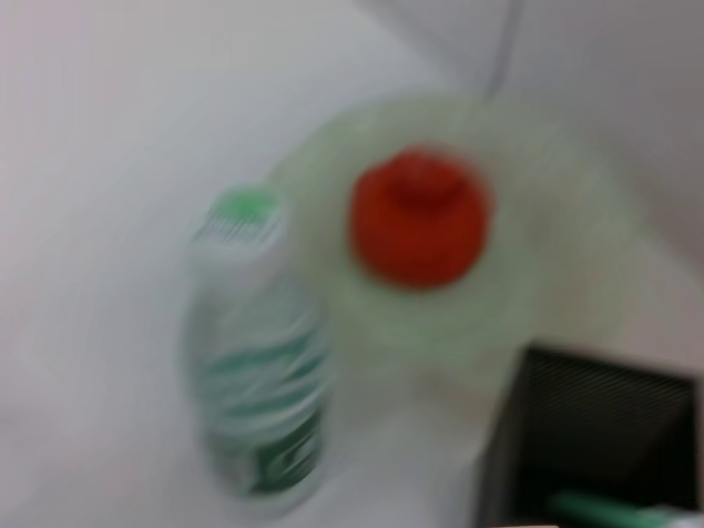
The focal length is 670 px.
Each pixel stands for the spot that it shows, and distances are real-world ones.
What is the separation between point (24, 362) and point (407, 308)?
211 mm

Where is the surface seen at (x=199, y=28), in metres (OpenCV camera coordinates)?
(-0.121, -0.186, 0.536)

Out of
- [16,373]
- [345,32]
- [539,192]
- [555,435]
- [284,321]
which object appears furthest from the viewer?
[345,32]

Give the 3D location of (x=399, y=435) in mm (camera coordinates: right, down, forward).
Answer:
(24, 88, 344)

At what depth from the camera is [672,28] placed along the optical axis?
391 mm

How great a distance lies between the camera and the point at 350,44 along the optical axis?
52.4cm

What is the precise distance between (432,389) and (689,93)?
23.4 cm

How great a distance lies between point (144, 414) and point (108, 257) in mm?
107

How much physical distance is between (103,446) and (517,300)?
23.6 cm

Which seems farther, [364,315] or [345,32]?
[345,32]

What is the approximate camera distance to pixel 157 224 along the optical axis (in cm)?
42.3

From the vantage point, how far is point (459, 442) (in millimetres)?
342

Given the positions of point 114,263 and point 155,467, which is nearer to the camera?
point 155,467

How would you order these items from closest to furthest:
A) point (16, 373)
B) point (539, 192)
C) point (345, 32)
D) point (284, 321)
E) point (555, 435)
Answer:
1. point (284, 321)
2. point (555, 435)
3. point (16, 373)
4. point (539, 192)
5. point (345, 32)

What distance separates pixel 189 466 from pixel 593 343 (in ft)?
0.737

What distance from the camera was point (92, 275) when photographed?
401 mm

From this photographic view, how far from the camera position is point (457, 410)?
35.1cm

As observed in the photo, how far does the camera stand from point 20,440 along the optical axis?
0.343 meters

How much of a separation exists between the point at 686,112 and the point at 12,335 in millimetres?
413

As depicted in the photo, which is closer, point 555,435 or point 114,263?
point 555,435

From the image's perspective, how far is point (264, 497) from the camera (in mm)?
324

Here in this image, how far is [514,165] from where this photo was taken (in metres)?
0.444

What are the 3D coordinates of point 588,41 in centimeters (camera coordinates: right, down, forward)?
(15.0, -14.1, 42.9)
